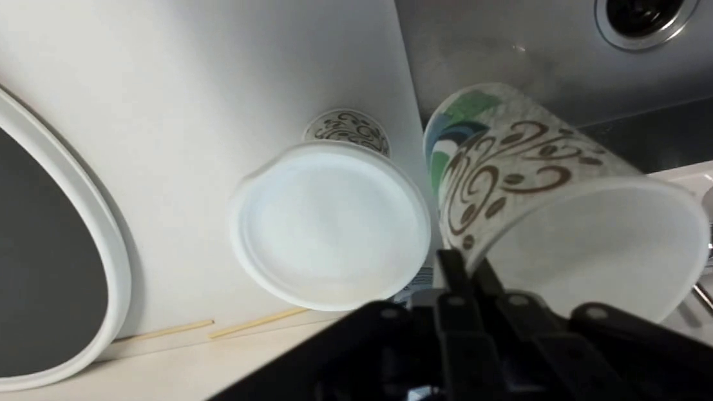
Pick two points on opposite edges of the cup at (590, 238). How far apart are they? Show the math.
True size ≈ 12.8 cm
Edges: (424, 140), (686, 295)
Apparent size = √((686 - 424)² + (295 - 140)²) = 304 px
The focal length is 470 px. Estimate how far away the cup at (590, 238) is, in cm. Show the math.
Depth = focal length × true size / apparent size = 470 × 12.8 / 304 = 19.8 cm
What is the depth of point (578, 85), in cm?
59.8
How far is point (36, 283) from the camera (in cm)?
52.2
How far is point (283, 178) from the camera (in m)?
0.331
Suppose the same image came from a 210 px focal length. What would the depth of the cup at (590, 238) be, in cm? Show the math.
Depth = focal length × true size / apparent size = 210 × 12.8 / 304 = 8.8 cm
